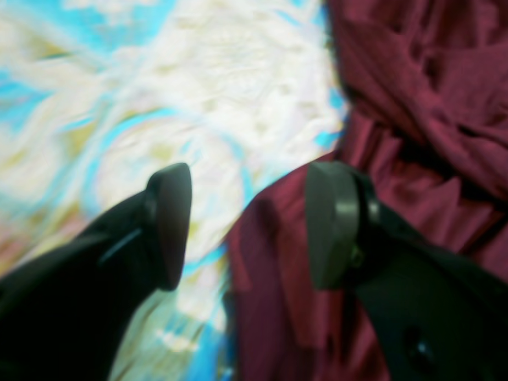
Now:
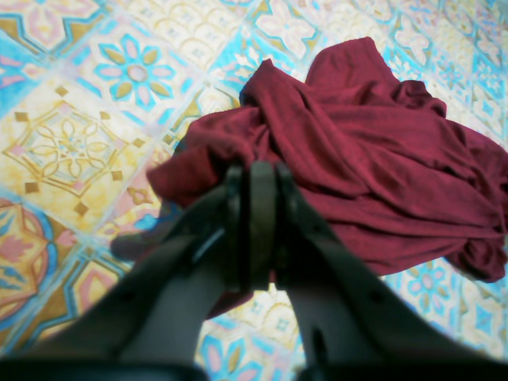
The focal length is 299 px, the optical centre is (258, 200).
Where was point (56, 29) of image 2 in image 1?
out of view
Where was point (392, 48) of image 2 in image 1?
out of view
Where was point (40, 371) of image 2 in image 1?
on the gripper
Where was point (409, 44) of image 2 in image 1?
out of view
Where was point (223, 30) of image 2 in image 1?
out of view
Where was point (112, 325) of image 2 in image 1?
on the gripper
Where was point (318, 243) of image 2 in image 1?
on the gripper
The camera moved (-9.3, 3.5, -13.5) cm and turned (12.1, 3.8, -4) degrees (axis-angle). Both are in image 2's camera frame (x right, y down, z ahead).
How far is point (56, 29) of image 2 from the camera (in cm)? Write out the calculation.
Match in image 1: out of view, so can't triangulate
Estimated depth ≈ 24.2 cm
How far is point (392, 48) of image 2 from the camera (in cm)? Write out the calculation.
Match in image 1: out of view, so can't triangulate
Estimated depth ≈ 42.6 cm
